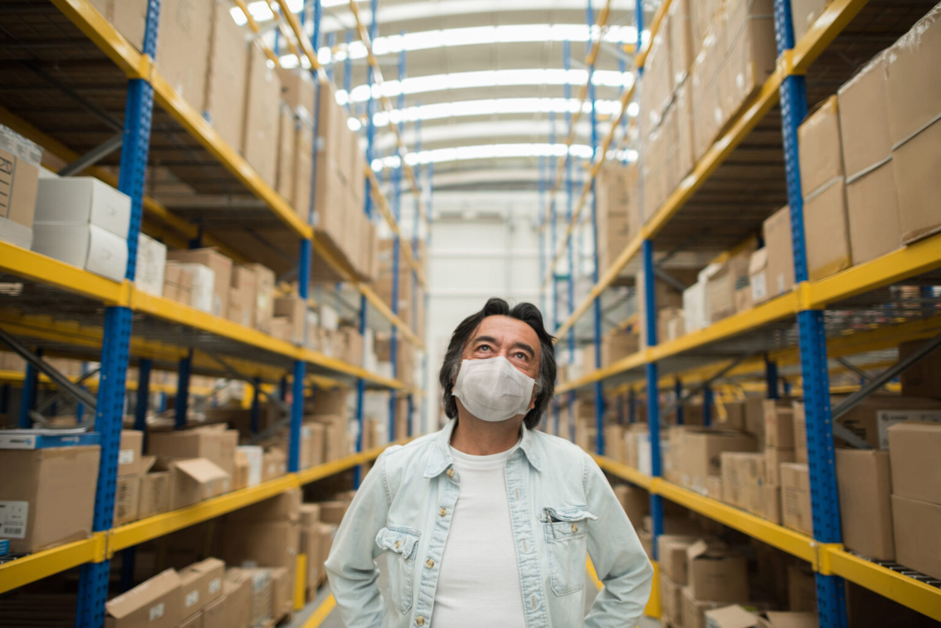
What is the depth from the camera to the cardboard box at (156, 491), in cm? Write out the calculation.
Opposite edges: (155, 471), (155, 514)
Real size across the line of sight ≈ 20.1 cm
Size in pixels = 514 - 471 = 43 px
Focal length ≈ 550 px
Depth = focal length × real size / size in pixels = 550 × 20.1 / 43 = 257.1 cm
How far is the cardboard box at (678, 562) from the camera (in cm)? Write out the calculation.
Opposite edges: (677, 535), (677, 583)
Real size across the line of sight ≈ 31.8 cm
Size in pixels = 583 - 535 = 48 px
Depth = focal length × real size / size in pixels = 550 × 31.8 / 48 = 364.4 cm
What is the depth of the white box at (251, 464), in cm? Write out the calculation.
Opposite edges: (249, 445), (249, 486)
Real size across the line of sight ≈ 26.5 cm
Size in pixels = 486 - 445 = 41 px
Depth = focal length × real size / size in pixels = 550 × 26.5 / 41 = 355.5 cm
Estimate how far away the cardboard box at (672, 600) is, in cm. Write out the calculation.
Opposite edges: (669, 578), (671, 627)
Real size across the line of sight ≈ 32.1 cm
Size in pixels = √((671 - 669)² + (627 - 578)²) = 49 px
Depth = focal length × real size / size in pixels = 550 × 32.1 / 49 = 360.3 cm
